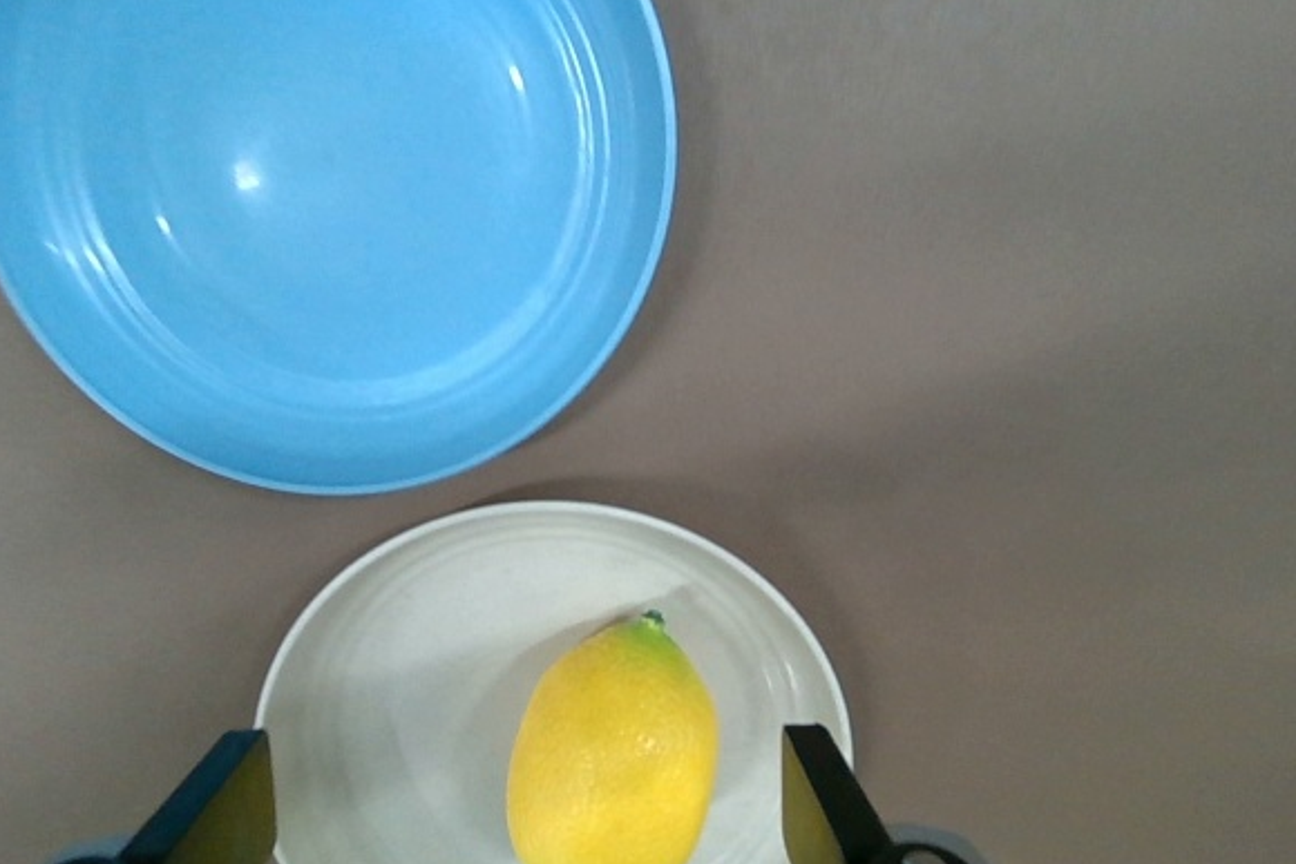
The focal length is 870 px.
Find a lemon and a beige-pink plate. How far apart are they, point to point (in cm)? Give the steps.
Lemon: at (613, 764), depth: about 24.4 cm
Beige-pink plate: at (380, 690), depth: about 29.7 cm
Difference across the image: about 7.8 cm
Depth difference = 29.7 - 24.4 = 5.3 cm
Total distance = sqrt(difference across the image^2 + depth difference^2) = sqrt(7.8^2 + 5.3^2) = 9.4 cm
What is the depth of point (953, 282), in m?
0.270
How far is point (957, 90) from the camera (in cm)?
25.7
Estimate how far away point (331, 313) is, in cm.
26.6
